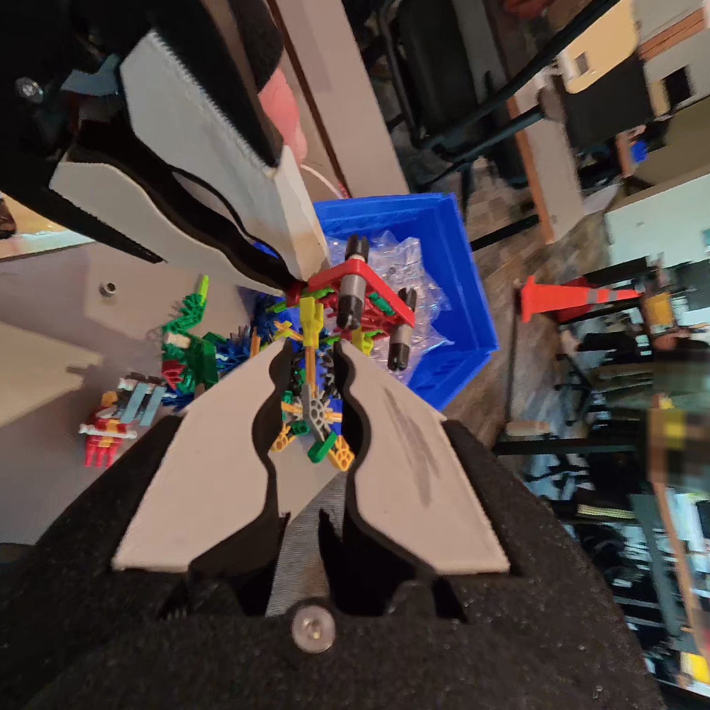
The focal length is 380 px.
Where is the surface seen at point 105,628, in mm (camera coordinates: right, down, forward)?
(-36, 39, 48)

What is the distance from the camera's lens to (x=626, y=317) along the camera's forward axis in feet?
12.02

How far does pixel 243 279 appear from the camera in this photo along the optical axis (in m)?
0.15

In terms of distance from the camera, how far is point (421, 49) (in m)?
1.33

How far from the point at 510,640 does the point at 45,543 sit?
0.08 m

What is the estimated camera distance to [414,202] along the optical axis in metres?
0.44

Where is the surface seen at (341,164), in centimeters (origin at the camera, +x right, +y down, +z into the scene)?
(-2.3, -24.7, 52.4)

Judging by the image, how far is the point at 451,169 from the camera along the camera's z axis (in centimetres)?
231.5

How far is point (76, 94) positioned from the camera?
113 millimetres

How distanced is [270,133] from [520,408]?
306.5 centimetres

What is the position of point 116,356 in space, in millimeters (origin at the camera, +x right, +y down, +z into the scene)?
(-176, 2, 262)

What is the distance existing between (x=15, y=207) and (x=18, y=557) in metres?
0.21

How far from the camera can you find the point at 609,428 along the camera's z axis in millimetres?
2696

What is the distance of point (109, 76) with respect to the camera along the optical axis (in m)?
0.11

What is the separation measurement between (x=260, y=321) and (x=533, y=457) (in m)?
3.09

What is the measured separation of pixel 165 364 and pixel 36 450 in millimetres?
105

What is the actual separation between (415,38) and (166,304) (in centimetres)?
144.1

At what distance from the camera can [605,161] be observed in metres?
3.57
